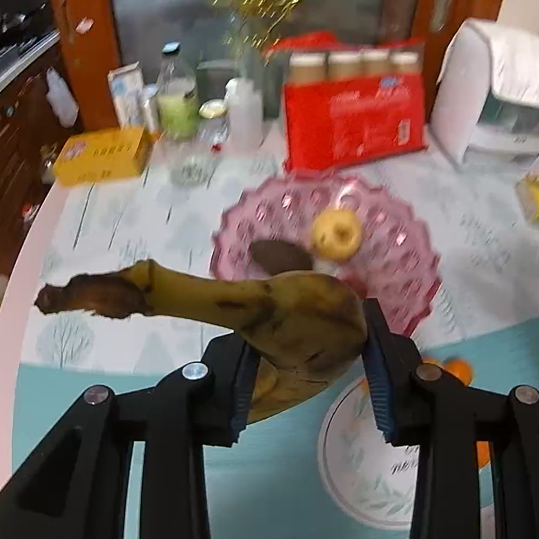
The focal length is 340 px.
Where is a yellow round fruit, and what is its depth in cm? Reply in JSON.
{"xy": [336, 232], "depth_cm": 42.6}
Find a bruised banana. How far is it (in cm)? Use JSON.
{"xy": [312, 350], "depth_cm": 8.7}
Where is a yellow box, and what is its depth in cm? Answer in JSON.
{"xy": [116, 154], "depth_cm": 51.3}
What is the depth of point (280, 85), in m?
0.645
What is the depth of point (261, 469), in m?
0.279
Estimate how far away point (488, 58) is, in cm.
43.8
